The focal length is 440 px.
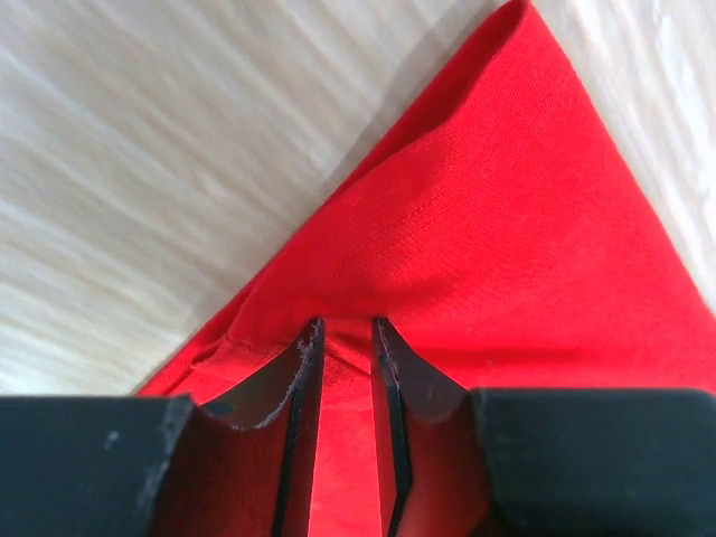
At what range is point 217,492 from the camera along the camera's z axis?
42 mm

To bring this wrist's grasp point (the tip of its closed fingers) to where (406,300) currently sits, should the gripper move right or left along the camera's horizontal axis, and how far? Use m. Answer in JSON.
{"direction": "right", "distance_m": 0.020}

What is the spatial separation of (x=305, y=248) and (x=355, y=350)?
4.5 centimetres

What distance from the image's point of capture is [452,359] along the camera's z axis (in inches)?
7.01

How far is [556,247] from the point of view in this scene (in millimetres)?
165

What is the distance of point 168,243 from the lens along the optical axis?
0.124 metres

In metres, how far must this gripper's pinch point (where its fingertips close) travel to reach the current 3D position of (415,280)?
0.027

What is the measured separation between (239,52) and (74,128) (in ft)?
0.143

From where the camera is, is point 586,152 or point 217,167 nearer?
point 217,167

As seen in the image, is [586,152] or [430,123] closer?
[430,123]

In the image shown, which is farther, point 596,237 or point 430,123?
point 596,237

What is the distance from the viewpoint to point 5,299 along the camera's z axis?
0.390 ft

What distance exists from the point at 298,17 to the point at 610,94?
10.3 cm

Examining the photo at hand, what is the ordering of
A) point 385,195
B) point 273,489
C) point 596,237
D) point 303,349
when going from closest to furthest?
1. point 273,489
2. point 303,349
3. point 385,195
4. point 596,237

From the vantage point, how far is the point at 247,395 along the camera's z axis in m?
0.081

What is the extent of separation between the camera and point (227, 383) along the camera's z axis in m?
0.152

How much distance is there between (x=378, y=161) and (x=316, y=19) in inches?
1.60

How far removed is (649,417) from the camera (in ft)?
0.110

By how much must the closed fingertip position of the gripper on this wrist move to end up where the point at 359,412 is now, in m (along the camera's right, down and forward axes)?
(0.004, 0.040, 0.032)

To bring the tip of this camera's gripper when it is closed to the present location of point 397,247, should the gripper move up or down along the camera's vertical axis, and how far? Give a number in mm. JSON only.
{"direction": "up", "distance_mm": 26}

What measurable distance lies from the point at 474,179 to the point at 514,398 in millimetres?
118

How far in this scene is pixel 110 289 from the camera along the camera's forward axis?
0.126 meters

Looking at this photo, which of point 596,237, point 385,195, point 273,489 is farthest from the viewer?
point 596,237

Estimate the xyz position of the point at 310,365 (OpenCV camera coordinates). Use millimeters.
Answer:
(-11, 22, 102)

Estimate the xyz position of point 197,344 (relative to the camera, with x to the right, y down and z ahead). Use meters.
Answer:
(-0.052, 0.024, 0.142)

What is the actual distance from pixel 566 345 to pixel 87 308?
18.4cm

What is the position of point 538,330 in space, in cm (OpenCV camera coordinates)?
(7.5, 2.5, 18.3)
